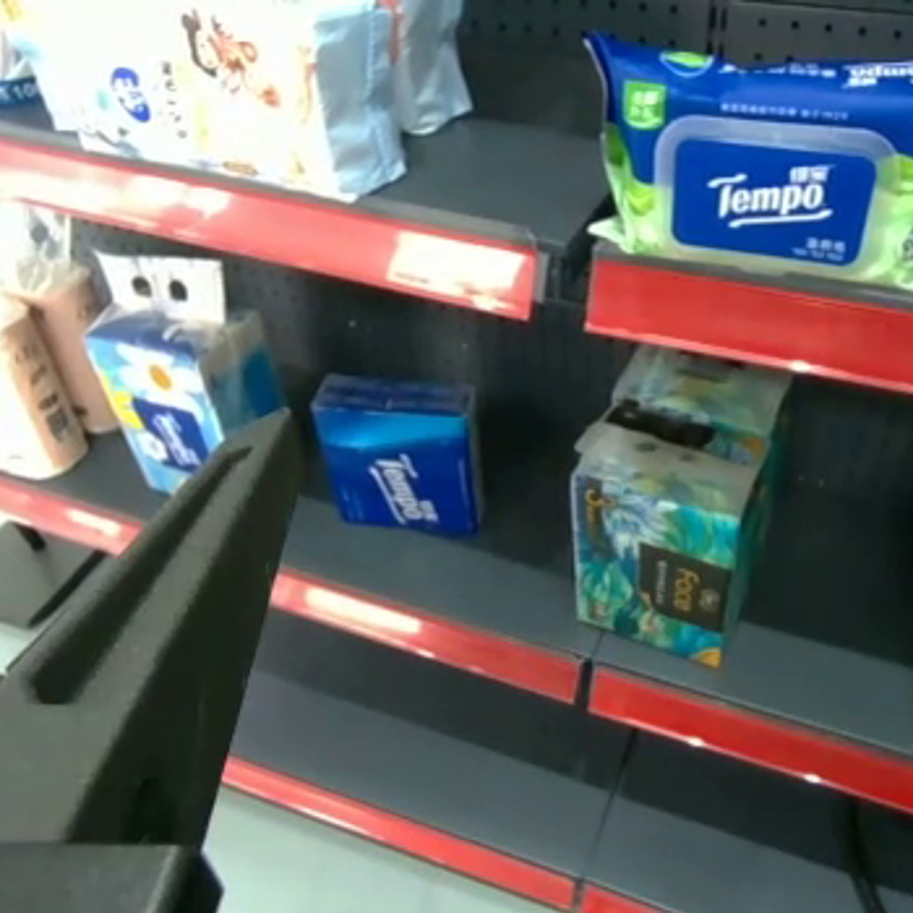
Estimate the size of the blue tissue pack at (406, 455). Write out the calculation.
Actual span ≈ 15.0 cm
Endpoints: (321, 448), (479, 461)
Apparent span = √((479 − 321)² + (461 − 448)²) = 159 px
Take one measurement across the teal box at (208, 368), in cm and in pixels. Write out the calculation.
Actual span ≈ 16.6 cm
Endpoints: (116, 410), (264, 344)
Apparent span = √((264 − 116)² + (410 − 344)²) = 162 px
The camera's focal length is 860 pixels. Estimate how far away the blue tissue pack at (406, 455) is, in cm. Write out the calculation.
Distance from the camera = focal length × actual span / apparent span = 860 × 15.0 / 159 = 81.1 cm
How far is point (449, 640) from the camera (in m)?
0.782
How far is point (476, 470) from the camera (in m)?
0.822
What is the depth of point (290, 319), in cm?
102.9
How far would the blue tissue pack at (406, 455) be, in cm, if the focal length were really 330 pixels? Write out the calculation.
Distance from the camera = focal length × actual span / apparent span = 330 × 15.0 / 159 = 31.1 cm
